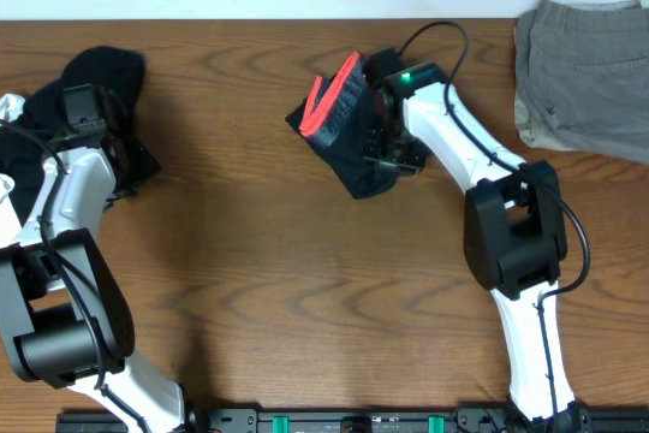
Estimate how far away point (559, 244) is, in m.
0.584
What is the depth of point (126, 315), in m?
0.525
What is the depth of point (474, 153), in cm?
59.7
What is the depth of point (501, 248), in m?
0.566
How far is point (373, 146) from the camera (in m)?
0.868
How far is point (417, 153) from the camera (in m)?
0.868
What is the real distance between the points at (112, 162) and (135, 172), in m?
0.173
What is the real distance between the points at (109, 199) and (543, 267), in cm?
60.5
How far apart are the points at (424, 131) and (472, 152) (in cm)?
9.2
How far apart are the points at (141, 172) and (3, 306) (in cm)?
39.4
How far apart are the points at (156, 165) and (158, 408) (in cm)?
38.1
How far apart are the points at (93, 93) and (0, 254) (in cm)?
30.9
